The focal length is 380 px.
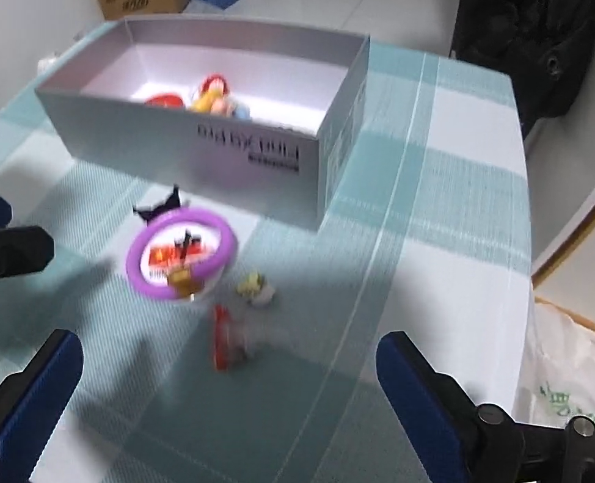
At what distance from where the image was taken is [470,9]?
1.249 feet

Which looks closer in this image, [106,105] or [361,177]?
[106,105]

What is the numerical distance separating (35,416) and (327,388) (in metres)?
0.111

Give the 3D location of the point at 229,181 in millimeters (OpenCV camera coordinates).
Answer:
(-33, -29, 180)

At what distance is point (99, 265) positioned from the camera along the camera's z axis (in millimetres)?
178

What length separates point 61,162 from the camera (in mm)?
224

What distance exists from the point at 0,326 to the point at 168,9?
3.649 feet

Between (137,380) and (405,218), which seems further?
(405,218)

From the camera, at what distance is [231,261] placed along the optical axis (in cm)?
18.1

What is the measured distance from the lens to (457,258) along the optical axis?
0.178 meters

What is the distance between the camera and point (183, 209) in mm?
183

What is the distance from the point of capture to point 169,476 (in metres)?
0.123

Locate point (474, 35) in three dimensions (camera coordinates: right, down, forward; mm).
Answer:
(241, -257, 395)

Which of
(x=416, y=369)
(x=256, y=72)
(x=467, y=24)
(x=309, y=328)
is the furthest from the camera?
(x=467, y=24)

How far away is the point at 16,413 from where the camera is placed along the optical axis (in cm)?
5.7

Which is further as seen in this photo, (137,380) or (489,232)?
(489,232)

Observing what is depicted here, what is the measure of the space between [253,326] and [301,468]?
0.066 meters

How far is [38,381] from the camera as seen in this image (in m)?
0.068

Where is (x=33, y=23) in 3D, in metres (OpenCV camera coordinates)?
(-0.755, -0.658, 0.773)

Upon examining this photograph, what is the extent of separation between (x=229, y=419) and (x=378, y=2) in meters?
1.580

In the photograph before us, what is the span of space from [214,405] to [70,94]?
0.175 m

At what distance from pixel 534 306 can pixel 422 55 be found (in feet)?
1.323

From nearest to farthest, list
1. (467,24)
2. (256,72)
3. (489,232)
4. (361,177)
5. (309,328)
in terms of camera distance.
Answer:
(309,328)
(489,232)
(361,177)
(256,72)
(467,24)
